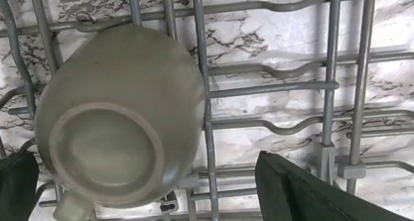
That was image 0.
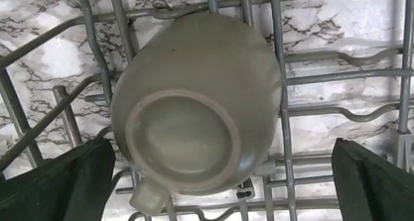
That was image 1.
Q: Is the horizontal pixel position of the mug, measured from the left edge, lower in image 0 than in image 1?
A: yes
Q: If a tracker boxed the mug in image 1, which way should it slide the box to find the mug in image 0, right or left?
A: left
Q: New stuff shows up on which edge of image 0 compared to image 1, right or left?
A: right
